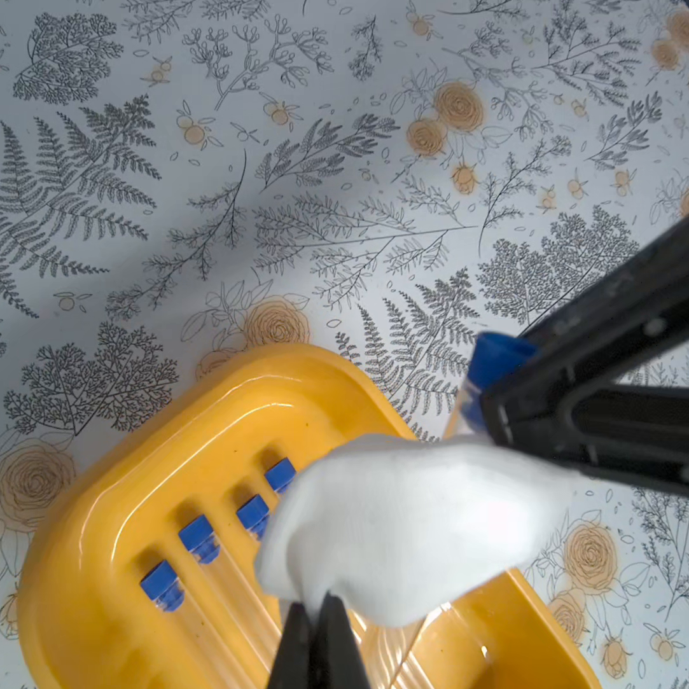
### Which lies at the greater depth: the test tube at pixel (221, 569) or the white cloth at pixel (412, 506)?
The test tube.

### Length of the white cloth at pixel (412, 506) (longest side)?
Approximately 2.4 inches.

